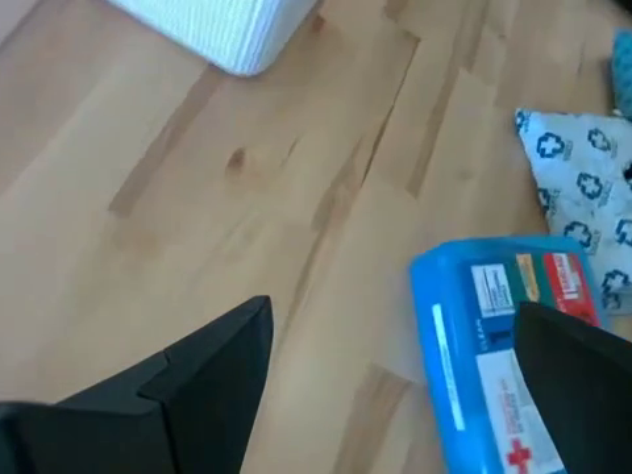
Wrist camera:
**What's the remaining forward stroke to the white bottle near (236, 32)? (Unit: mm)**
183 millimeters.

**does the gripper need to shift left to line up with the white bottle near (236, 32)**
Yes.

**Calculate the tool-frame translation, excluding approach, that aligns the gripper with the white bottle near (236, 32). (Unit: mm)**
82 millimeters to the left, then 86 millimeters up.

